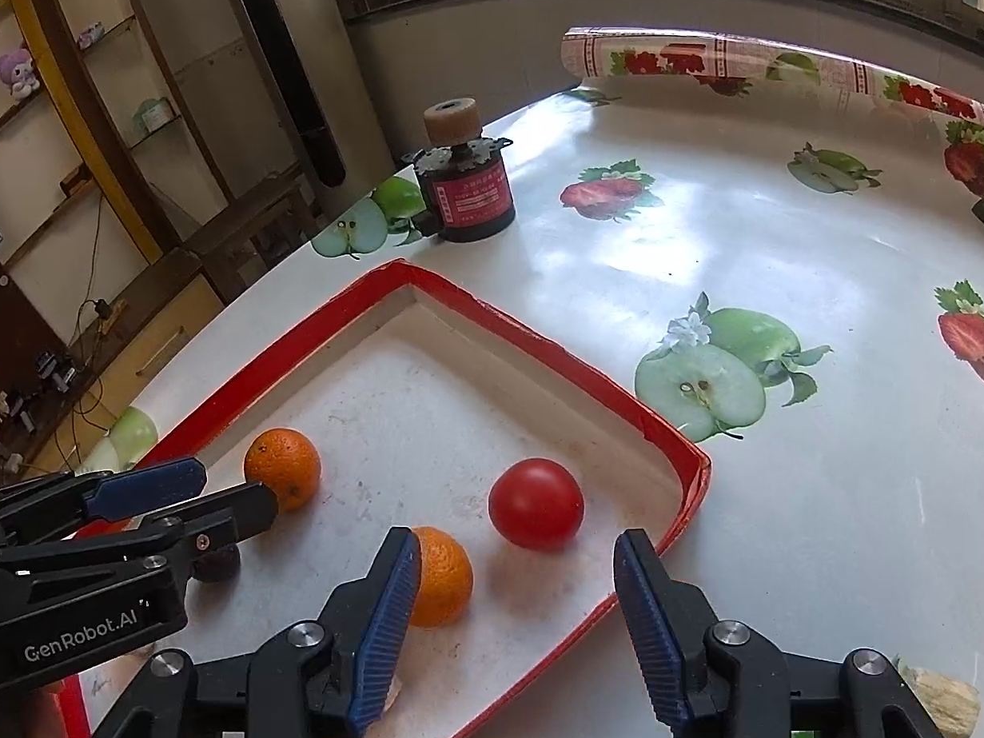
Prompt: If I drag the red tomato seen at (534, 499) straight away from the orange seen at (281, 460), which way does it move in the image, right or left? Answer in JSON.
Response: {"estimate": "right"}

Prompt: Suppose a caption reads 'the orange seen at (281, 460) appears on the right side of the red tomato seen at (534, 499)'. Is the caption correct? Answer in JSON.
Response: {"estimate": "no"}

